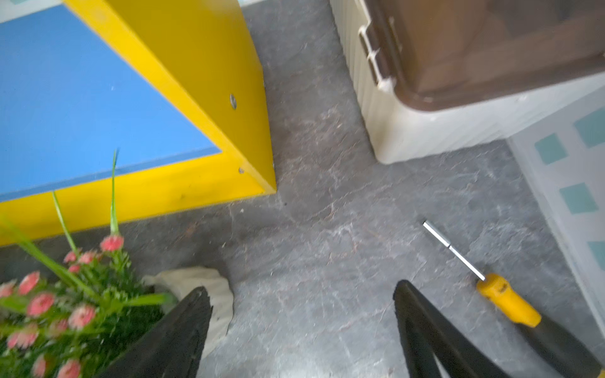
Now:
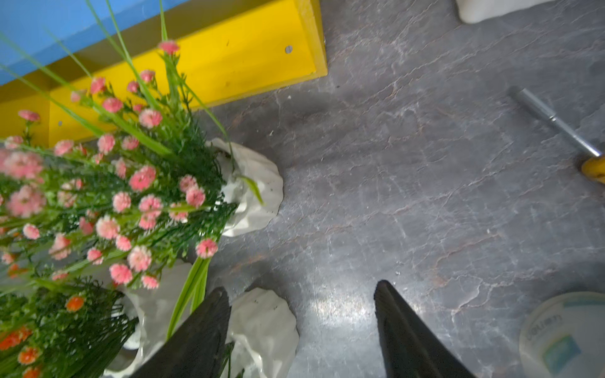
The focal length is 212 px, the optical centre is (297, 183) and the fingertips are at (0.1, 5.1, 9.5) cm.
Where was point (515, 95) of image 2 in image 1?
[422, 222]
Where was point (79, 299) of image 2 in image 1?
out of view
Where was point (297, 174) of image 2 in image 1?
[248, 289]
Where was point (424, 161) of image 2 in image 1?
[360, 277]
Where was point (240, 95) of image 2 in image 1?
[195, 207]
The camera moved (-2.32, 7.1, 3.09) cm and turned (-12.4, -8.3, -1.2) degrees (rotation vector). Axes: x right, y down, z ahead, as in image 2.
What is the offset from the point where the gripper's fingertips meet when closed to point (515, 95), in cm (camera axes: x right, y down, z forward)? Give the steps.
In image 1: (422, 222)
Lens distortion: small, but non-square pixels can throw off triangulation
Depth ≈ 20.1 cm
Right of the camera ≈ 20.7 cm
Down from the camera ≈ -7.7 cm
Offset = (right, down, depth) - fingertips = (20.7, -7.7, 20.1) - (0.1, 5.1, 9.5) = (20.6, -12.8, 10.6) cm
Between the fingers? no
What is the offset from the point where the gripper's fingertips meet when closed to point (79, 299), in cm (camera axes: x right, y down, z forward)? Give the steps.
In image 1: out of view, so can't triangulate
Depth ≈ 15.1 cm
Right of the camera ≈ -15.5 cm
Down from the camera ≈ 7.8 cm
Offset = (right, down, depth) - fingertips = (-15.5, 7.8, 15.1) - (0.1, 5.1, 9.5) = (-15.6, 2.7, 5.6) cm
Between the fingers? no
